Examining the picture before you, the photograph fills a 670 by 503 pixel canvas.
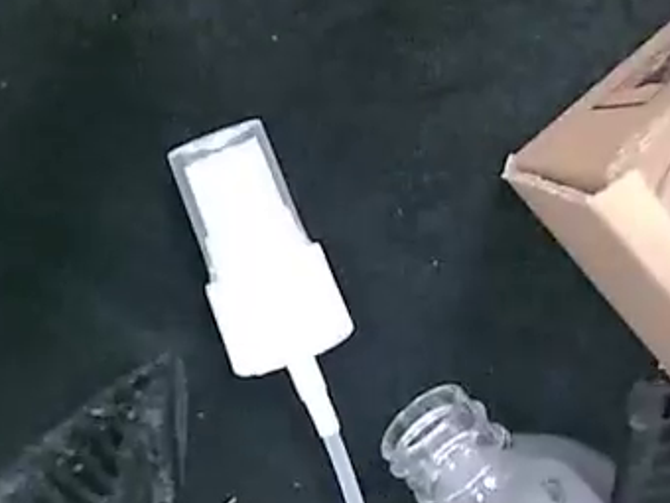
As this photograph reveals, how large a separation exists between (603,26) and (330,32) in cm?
4.9

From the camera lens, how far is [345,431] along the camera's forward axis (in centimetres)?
17.5

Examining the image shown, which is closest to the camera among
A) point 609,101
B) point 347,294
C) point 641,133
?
point 641,133

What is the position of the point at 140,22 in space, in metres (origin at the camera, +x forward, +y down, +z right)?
(0.161, -0.041, -0.035)

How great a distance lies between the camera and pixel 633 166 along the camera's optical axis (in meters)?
0.12

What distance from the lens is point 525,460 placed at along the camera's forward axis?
152mm

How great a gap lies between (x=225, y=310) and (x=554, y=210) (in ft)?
0.18

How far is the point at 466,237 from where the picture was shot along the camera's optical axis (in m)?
0.17

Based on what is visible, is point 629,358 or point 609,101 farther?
point 629,358

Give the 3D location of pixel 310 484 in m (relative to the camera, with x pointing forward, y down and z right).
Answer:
(0.176, 0.046, -0.005)

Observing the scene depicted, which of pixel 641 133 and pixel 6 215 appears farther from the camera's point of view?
pixel 6 215

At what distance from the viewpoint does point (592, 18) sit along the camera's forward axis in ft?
0.55

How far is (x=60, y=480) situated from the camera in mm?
104

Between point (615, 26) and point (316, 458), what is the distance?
9.8 cm

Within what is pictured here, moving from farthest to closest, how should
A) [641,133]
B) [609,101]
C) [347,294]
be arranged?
[347,294]
[609,101]
[641,133]

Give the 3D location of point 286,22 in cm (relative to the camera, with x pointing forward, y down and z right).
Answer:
(16.3, -4.1, -0.9)

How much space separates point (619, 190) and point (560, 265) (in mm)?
56

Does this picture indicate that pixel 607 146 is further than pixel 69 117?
No

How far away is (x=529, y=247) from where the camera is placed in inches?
6.77

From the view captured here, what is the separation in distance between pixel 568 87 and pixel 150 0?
7.7cm

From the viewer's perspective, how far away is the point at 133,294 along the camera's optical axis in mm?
168

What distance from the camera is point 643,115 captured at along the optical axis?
0.12m

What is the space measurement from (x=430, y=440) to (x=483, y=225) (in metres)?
0.04
